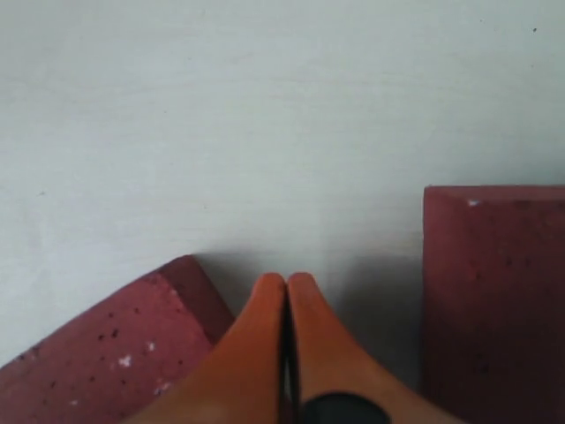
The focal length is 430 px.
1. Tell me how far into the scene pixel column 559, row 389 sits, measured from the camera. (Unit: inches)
4
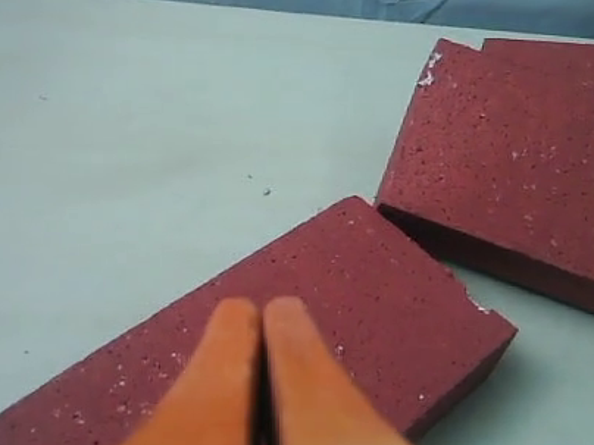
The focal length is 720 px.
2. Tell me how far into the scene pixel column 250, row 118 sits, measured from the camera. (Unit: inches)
22
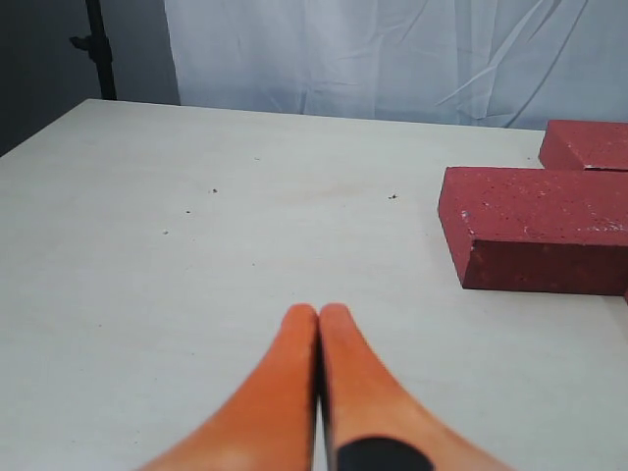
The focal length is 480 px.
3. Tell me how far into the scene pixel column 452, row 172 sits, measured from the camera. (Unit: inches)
18
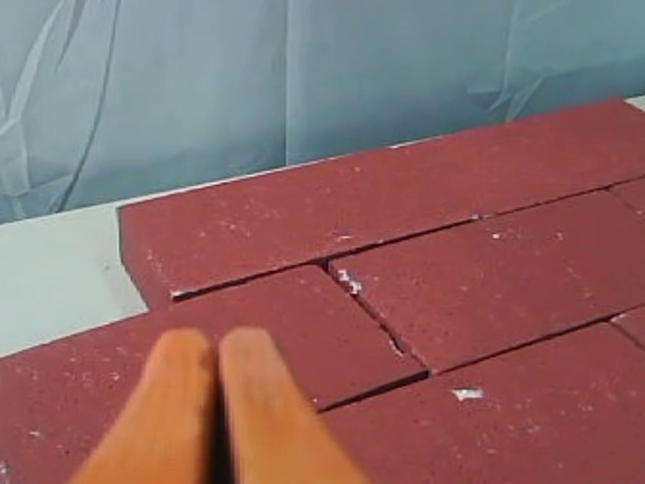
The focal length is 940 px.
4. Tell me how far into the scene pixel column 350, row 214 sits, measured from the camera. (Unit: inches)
28
